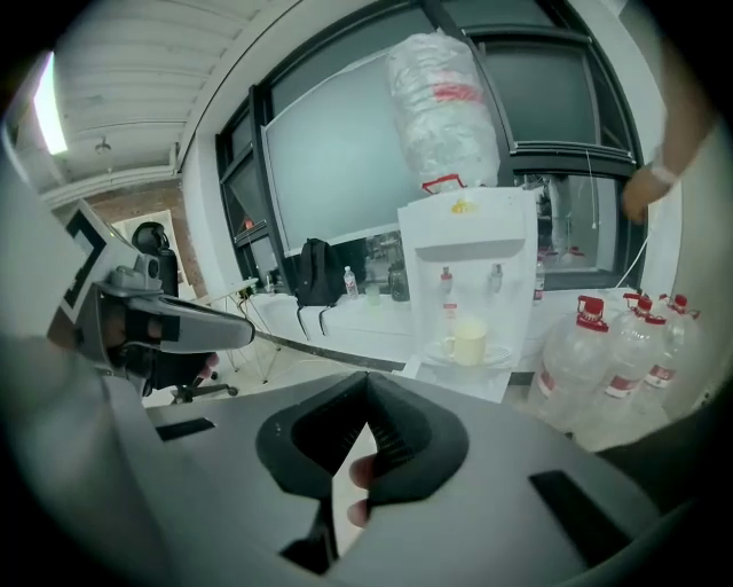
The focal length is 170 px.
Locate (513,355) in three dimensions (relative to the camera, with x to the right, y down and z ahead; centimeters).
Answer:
(38.8, 18.7, 36.7)

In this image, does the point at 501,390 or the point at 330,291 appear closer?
the point at 501,390

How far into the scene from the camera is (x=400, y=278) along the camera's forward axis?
910 mm

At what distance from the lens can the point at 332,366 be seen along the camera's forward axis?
111.5 cm

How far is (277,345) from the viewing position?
4.809 feet

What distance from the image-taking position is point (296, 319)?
3.974ft

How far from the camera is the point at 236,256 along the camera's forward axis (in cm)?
189.2

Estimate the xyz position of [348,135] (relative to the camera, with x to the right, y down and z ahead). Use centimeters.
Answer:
(-12.8, -97.4, 91.3)

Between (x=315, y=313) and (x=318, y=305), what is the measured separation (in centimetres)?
8.2

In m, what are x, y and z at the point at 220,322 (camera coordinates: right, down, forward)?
(-0.119, 0.029, 0.113)

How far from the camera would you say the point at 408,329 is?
818mm

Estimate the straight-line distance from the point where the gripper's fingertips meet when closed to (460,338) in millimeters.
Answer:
339

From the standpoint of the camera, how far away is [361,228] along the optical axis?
113.9 cm

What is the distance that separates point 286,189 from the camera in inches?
50.79

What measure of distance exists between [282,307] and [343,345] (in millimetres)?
597

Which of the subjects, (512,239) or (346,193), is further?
(346,193)

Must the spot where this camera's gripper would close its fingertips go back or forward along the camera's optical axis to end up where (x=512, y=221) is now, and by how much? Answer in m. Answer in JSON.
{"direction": "forward", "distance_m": 0.170}

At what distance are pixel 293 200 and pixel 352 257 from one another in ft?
2.307

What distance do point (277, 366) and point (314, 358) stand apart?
1.006ft

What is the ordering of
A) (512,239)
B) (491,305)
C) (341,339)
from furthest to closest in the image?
(341,339) > (491,305) > (512,239)

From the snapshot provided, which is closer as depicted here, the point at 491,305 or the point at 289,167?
the point at 491,305

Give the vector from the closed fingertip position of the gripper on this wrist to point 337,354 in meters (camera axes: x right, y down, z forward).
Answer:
(-0.207, 0.417, 1.028)

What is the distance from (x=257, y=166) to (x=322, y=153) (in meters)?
0.724

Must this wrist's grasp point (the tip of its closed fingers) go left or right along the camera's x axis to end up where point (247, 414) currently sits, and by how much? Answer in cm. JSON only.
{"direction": "left", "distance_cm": 3.5}

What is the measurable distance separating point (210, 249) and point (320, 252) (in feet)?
5.722

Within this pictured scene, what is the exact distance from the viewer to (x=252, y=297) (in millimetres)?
1780

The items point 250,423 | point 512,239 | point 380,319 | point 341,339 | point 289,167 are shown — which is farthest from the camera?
point 289,167
